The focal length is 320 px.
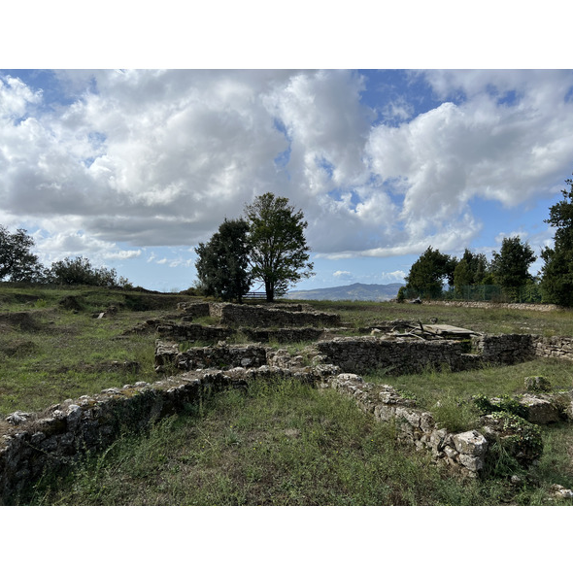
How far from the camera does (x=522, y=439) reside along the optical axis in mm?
4287

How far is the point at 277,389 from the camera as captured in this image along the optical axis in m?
7.02

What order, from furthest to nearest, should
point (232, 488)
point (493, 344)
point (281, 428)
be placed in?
point (493, 344) > point (281, 428) > point (232, 488)

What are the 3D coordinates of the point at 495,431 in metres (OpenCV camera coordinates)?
(2.91, 2.02, 4.44)

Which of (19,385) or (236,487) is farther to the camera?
(19,385)

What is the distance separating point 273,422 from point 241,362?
4.48m

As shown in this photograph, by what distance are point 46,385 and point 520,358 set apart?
15364 millimetres

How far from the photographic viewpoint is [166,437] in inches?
197

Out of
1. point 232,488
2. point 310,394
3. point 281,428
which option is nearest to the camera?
point 232,488

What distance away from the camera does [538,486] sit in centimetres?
399

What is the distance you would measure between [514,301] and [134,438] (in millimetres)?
43287

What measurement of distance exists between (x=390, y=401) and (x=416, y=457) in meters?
1.31

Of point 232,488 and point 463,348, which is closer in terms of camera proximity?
point 232,488

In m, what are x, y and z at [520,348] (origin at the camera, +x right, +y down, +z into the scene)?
(9.12, 2.41, 12.48)

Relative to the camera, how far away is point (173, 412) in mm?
6006

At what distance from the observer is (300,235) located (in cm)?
3870

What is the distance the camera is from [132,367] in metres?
9.17

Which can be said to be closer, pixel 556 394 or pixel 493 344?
pixel 556 394

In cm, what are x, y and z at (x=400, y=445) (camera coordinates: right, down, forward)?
(176, 245, 493)

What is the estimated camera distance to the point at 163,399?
5.90m

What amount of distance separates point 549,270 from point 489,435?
3639 cm

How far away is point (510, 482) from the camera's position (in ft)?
12.7

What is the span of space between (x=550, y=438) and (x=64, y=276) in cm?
4102
